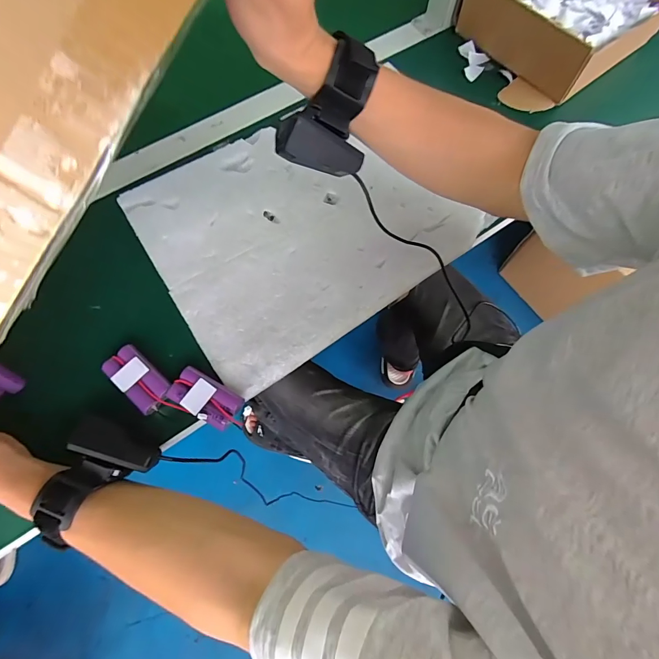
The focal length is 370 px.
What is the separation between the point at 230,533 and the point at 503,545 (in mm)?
187

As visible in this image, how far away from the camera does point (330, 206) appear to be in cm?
43.4

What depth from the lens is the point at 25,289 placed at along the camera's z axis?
14.7 centimetres

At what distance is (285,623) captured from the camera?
8.40 inches

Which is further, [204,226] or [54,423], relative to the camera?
[204,226]

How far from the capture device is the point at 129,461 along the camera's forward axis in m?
0.32

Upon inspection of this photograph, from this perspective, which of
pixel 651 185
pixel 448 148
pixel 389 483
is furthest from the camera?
pixel 389 483

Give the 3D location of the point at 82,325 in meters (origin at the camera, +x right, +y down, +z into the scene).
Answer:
(-0.261, -0.004, 0.391)

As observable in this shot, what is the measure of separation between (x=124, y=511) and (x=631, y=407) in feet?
1.11

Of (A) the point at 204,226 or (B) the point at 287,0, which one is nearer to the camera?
(B) the point at 287,0

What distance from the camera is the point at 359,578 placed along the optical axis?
0.749 feet

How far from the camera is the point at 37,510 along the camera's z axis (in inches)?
11.03

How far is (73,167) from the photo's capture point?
0.13 metres

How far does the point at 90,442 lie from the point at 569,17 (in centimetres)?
72.9

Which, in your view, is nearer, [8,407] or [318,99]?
[318,99]

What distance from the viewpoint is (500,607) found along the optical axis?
17.4 centimetres

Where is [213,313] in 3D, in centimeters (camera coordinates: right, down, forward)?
(-12.0, -1.7, 38.4)

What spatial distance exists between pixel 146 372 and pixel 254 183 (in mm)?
246

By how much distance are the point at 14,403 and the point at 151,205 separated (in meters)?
0.24

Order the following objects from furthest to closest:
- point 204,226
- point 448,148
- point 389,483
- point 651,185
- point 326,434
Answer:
1. point 326,434
2. point 389,483
3. point 204,226
4. point 448,148
5. point 651,185

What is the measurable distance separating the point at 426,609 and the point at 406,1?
0.93 m

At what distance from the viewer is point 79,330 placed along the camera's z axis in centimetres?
39.0

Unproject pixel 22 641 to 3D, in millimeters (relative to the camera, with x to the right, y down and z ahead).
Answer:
(-740, 753, 891)
